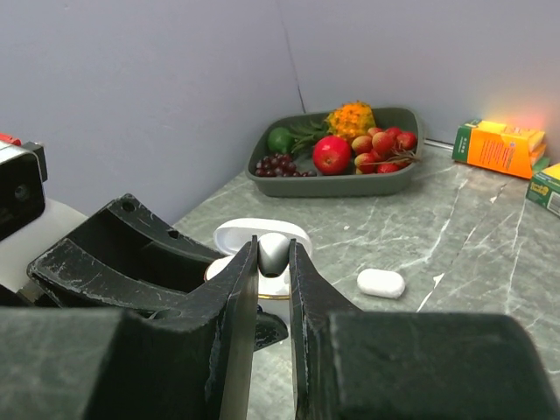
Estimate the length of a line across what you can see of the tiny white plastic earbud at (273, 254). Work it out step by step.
Real size ≈ 1.9 cm
Edge pixels: (273, 233), (273, 276)
Apparent size = 276 - 233 = 43 px
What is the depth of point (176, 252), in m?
0.199
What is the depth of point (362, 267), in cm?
54.6
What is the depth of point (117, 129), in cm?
63.4
